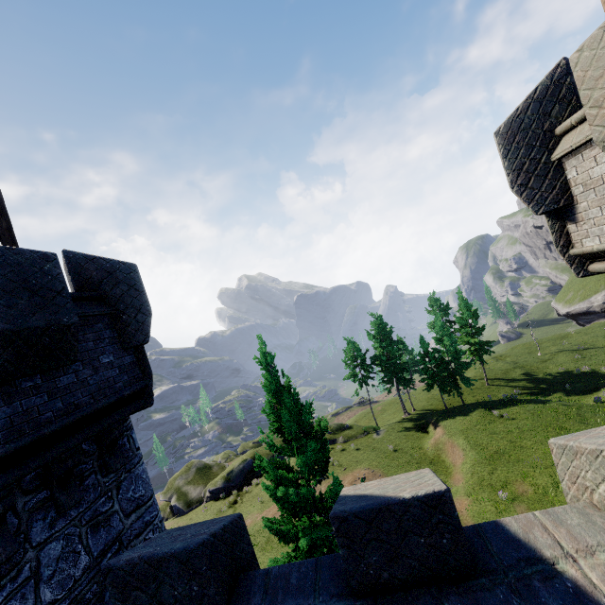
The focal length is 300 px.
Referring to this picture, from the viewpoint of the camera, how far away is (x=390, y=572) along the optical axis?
131 inches

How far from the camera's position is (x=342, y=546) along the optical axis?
3391mm

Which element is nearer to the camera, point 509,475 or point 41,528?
point 41,528

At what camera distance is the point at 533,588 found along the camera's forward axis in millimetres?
2959

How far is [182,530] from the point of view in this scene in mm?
4539

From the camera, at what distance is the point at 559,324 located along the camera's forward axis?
76.8 m

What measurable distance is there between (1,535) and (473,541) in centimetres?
589

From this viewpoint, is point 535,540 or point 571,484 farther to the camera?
point 571,484

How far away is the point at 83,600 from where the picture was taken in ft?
15.2

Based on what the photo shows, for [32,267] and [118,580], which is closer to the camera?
[118,580]

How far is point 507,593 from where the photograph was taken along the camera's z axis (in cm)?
299

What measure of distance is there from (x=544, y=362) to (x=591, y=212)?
48.0m

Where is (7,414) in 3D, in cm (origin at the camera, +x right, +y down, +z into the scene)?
(-391, 148, 401)

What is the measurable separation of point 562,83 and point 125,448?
34.1 ft

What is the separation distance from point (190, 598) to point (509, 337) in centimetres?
9334

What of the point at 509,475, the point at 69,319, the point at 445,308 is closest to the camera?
the point at 69,319

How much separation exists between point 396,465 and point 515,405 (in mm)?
12852

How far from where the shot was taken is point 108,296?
20.9 ft

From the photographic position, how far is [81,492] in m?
4.92

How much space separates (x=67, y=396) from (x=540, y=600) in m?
6.49

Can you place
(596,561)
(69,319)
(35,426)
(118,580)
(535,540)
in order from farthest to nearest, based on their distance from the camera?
1. (69,319)
2. (35,426)
3. (118,580)
4. (535,540)
5. (596,561)

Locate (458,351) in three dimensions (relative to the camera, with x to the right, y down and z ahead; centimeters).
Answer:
(1791, 557, 3462)

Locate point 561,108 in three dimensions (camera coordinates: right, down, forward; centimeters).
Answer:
(432, -324, 504)
